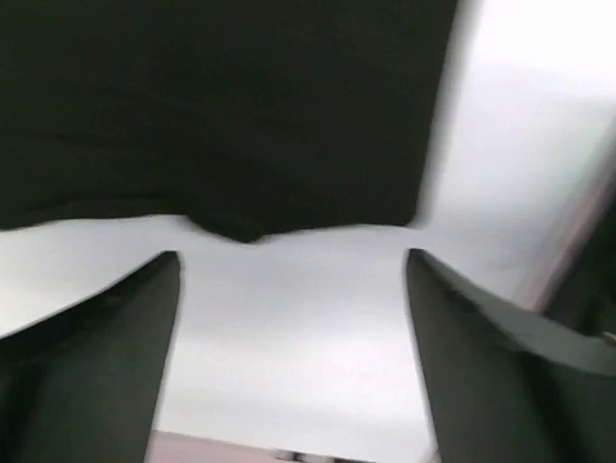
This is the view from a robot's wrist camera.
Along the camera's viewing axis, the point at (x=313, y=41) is 17.7 centimetres out.
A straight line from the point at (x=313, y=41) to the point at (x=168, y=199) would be 9.2 centimetres long.
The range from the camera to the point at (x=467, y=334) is 10.0 centimetres.
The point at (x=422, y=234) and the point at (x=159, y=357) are 14.4 centimetres apart.
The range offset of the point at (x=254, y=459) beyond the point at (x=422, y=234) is 14.5 centimetres.
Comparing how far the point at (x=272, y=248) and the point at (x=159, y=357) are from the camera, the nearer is the point at (x=159, y=357).
